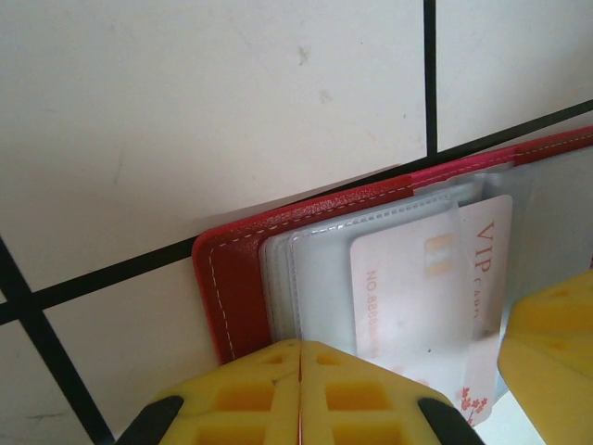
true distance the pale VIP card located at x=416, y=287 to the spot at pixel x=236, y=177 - 5.8 cm
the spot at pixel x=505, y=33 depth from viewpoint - 10.0 cm
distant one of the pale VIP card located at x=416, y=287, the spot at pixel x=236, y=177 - the pale VIP card located at x=416, y=287
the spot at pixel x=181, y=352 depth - 8.4 cm
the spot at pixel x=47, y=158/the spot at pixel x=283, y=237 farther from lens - the spot at pixel x=283, y=237
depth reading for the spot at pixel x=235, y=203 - 7.9 cm
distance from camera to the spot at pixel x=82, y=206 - 6.5 cm
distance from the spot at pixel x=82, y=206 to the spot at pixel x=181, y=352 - 3.9 cm
